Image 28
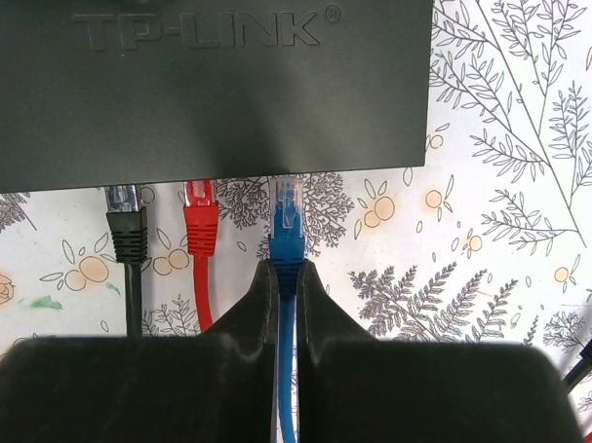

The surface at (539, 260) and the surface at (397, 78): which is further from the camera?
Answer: the surface at (539, 260)
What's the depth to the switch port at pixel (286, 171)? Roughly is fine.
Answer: 14 cm
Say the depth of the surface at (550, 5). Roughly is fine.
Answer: 16 cm
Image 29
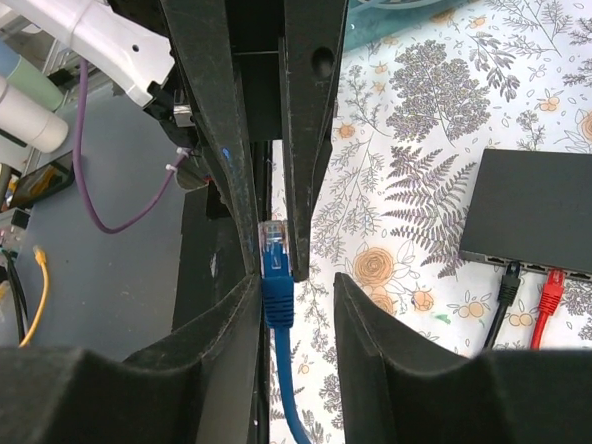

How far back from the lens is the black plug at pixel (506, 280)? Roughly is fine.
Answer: 30 cm
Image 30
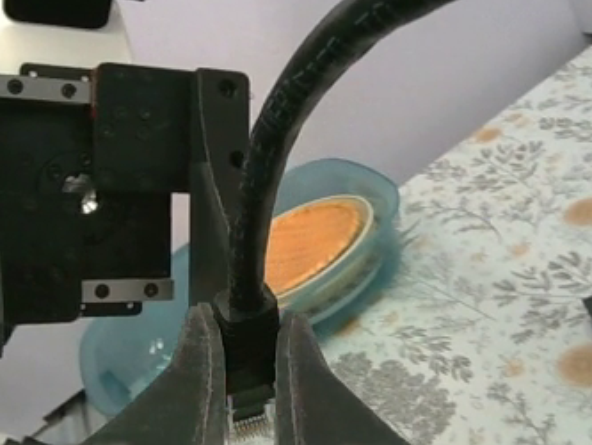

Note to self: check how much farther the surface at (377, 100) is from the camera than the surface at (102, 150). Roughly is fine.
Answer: 60 cm
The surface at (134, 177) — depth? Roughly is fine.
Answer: 27 cm
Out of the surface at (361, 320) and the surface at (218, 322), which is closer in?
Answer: the surface at (218, 322)
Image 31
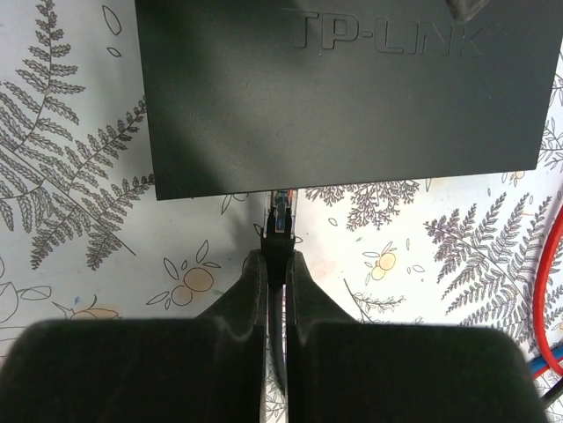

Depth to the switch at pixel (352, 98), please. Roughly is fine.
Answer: 11 cm
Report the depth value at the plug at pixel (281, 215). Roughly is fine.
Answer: 13 cm
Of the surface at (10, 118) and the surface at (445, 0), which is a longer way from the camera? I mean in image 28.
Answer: the surface at (445, 0)
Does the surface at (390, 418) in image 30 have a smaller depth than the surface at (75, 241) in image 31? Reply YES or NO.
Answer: NO
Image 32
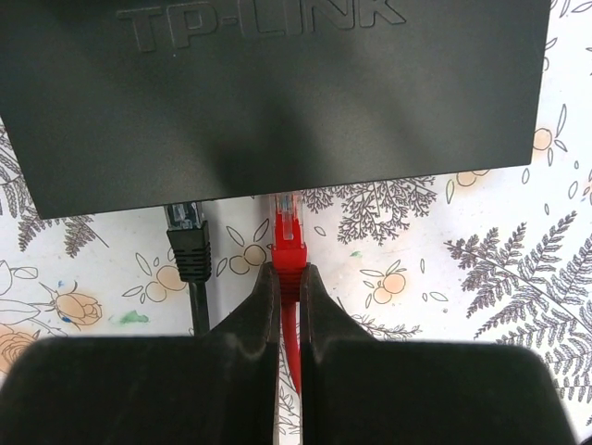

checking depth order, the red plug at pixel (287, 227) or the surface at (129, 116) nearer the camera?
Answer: the surface at (129, 116)
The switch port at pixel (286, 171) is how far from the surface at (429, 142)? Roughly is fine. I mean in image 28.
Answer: 7 cm
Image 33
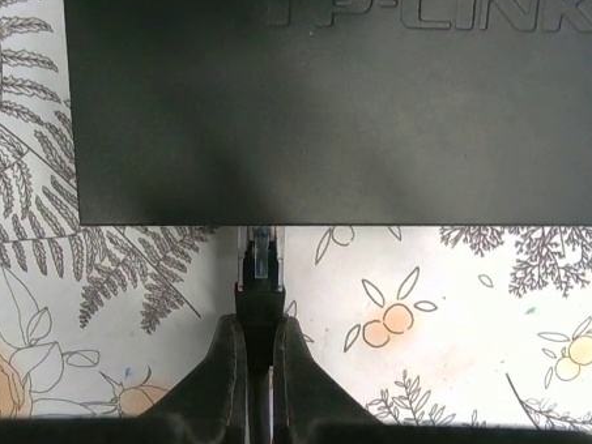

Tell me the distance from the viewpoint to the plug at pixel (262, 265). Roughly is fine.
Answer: 13 cm
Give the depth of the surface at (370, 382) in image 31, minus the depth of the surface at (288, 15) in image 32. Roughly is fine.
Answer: -7 cm
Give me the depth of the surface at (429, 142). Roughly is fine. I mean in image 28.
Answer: 17 cm
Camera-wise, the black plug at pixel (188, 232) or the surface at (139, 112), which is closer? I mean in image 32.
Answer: the surface at (139, 112)
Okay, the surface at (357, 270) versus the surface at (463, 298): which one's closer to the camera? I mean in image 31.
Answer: the surface at (357, 270)
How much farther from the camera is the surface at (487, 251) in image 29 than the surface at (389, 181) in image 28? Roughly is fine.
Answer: 14 cm
